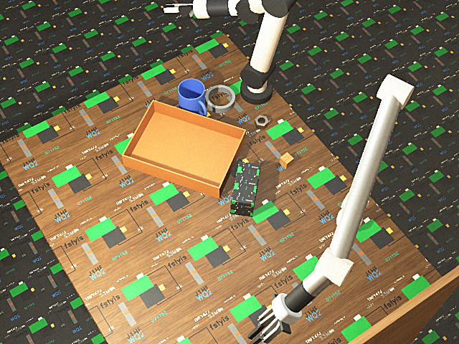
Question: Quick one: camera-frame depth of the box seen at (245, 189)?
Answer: Close to 6.2 feet.

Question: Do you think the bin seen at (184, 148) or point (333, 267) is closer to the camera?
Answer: Point (333, 267) is the nearer one.

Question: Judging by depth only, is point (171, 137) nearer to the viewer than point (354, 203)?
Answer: No.

